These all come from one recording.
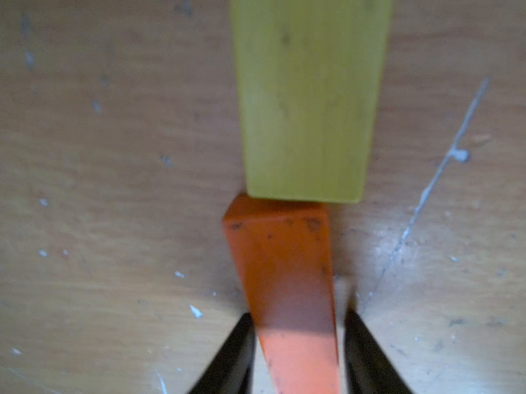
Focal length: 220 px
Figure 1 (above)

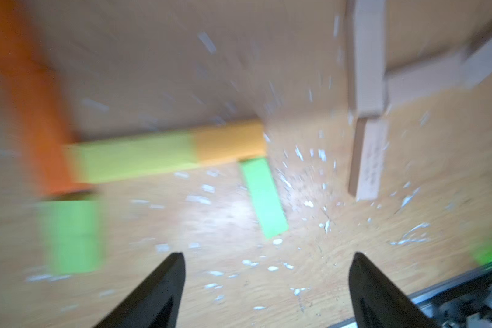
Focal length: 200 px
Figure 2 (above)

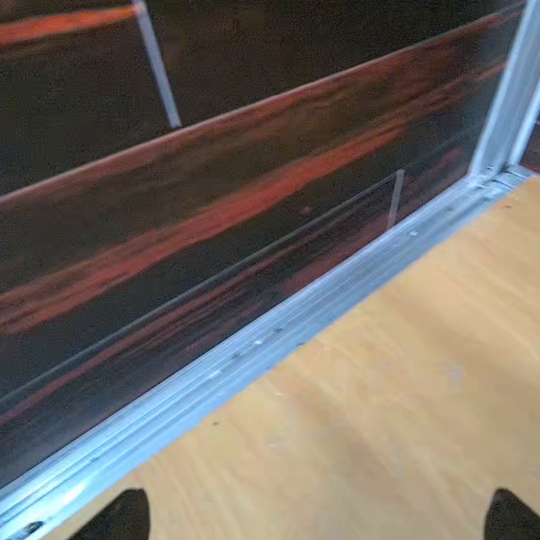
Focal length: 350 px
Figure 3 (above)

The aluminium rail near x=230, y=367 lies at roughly 30.7cm from the camera.
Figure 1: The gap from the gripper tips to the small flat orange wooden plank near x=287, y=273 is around 4.2cm.
